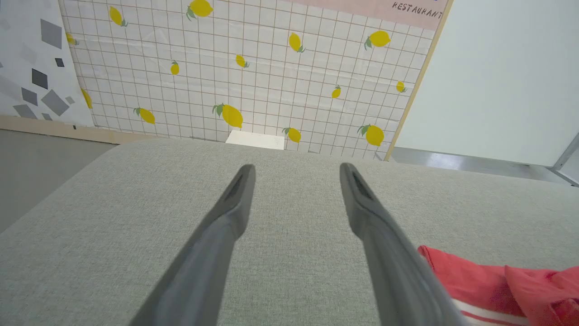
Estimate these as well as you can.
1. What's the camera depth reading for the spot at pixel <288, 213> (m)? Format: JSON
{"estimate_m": 0.266}
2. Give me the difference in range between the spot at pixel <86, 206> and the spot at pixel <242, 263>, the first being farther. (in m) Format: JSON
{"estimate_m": 0.041}
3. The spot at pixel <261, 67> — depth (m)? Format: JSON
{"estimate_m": 0.791}
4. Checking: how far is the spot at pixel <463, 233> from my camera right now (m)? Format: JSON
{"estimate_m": 0.272}
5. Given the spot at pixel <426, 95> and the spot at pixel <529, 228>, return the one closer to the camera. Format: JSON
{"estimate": "spot at pixel <529, 228>"}
